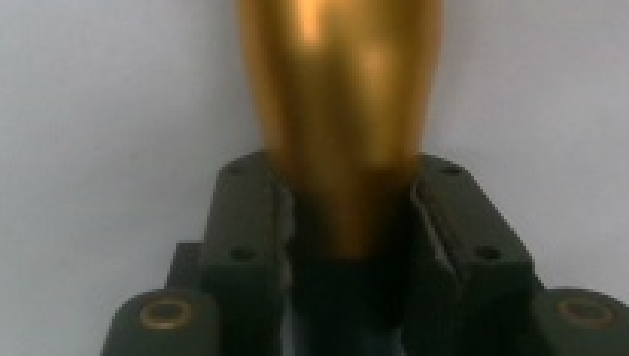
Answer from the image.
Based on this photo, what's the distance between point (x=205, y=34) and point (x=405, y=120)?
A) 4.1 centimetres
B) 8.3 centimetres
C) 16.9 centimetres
A

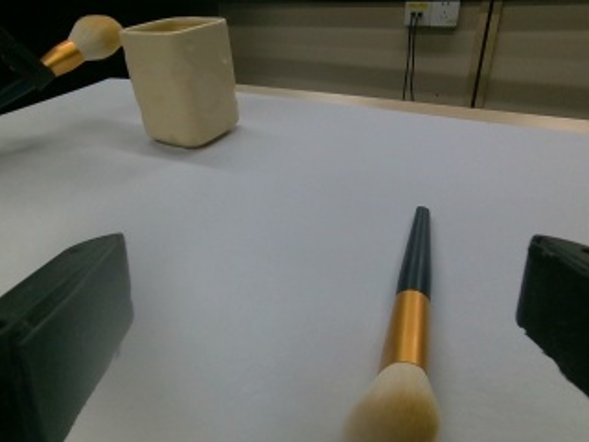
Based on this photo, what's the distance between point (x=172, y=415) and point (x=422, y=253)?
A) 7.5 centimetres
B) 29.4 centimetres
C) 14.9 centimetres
C

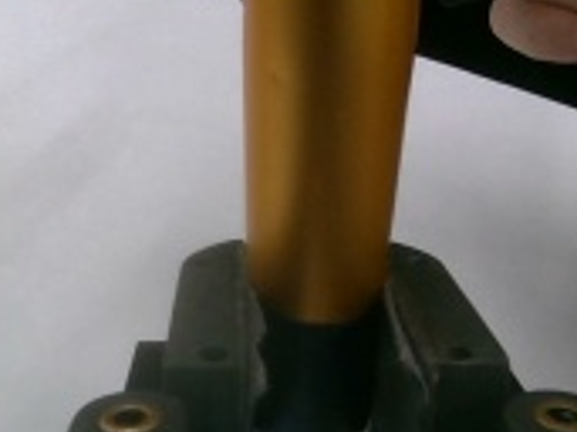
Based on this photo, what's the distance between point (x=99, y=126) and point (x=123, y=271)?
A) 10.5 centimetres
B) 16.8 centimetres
A

